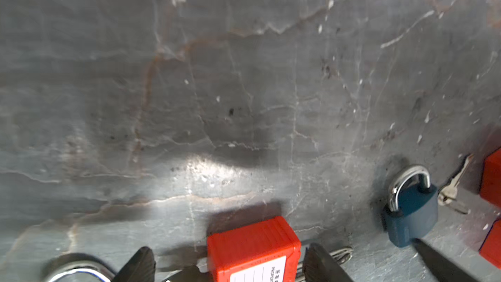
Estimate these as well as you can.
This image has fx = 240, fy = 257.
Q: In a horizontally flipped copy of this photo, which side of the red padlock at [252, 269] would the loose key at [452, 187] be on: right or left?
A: left
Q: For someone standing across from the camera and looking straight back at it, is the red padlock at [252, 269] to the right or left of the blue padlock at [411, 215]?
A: right
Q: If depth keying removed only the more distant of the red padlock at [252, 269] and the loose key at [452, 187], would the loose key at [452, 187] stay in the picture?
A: no
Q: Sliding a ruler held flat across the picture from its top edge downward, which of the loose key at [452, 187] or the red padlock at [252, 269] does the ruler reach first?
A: the loose key
